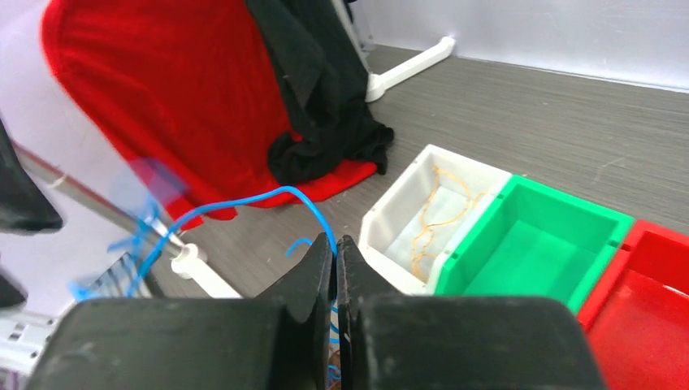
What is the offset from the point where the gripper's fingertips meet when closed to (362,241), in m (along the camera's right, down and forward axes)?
(0.032, 0.037, 0.311)

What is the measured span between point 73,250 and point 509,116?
81.9 cm

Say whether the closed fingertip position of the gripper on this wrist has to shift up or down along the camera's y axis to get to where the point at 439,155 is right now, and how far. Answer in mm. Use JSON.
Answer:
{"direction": "up", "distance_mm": 77}

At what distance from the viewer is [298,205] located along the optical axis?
62.4cm

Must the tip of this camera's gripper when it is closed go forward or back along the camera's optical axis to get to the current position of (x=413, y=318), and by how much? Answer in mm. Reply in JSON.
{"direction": "back", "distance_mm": 116}

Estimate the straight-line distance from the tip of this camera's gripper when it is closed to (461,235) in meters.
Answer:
0.274

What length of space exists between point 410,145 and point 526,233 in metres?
0.244

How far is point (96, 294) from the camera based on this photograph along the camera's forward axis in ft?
2.257

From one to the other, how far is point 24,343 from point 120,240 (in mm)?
384

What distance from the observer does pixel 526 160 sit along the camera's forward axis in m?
0.501

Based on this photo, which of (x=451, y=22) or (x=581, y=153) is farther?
(x=451, y=22)

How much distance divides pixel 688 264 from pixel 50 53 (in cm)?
62.4

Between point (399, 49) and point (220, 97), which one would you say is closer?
point (220, 97)

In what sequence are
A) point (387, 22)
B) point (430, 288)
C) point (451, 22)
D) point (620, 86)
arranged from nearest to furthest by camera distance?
point (430, 288) → point (620, 86) → point (451, 22) → point (387, 22)

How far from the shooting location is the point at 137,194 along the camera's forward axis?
0.700 metres

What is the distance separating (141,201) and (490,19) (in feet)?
2.452

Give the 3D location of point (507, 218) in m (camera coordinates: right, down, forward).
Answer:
(0.201, 0.024, 0.422)

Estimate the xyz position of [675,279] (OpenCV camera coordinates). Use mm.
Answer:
(325, 77, 338)

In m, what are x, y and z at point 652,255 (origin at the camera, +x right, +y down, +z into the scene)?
(0.300, 0.054, 0.335)

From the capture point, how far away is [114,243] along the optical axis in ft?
2.340

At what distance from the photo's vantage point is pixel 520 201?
1.371 feet

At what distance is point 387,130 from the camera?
60.9 centimetres

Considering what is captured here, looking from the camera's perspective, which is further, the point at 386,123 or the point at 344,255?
the point at 386,123

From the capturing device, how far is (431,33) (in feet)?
2.385

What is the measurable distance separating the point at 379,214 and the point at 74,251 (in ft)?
1.976

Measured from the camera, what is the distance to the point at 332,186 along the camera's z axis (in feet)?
1.973

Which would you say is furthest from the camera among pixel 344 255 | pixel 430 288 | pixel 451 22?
pixel 451 22
